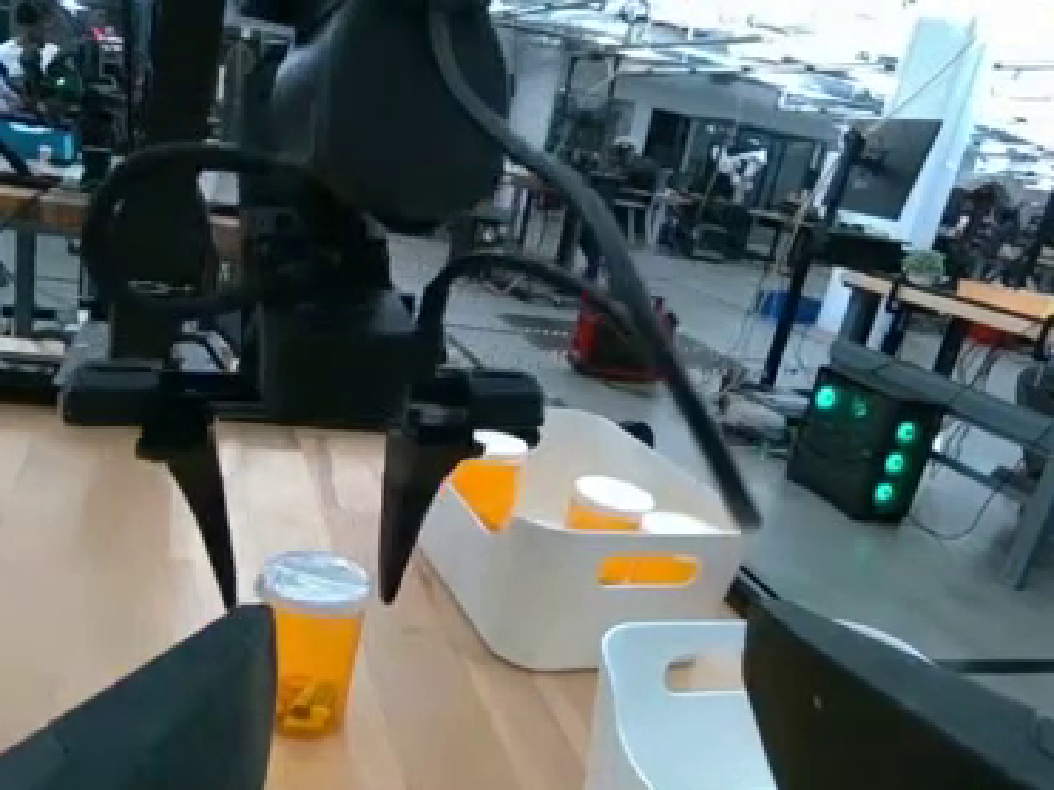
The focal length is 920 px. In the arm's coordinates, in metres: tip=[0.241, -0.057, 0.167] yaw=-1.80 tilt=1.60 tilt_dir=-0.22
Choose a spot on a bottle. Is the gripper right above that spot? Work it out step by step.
Bottle: at (311, 643)
Spot straight below the gripper: below the image
Gap right in the image ≈ -0.045 m
Gap up in the image ≈ 0.233 m
Image right, in the arm's axes = (cos(yaw), sin(yaw)) = (cos(-1.80), sin(-1.80)) = (-0.227, -0.974)
Image up, in the arm's axes = (-sin(yaw), cos(yaw)) = (0.974, -0.227)
Move = gap right · image right + gap up · image up = -0.045 · (-0.227, -0.974) + 0.233 · (0.974, -0.227) = (0.237, -0.009) m
Goal = tip + move = (0.241, -0.057) + (0.237, -0.009) = (0.478, -0.066) m
Length of the move = √(0.237² + (-0.009)²) = 0.237 m
Lined up (within 0.02 m)? 0.237 ≥ 0.02, so no
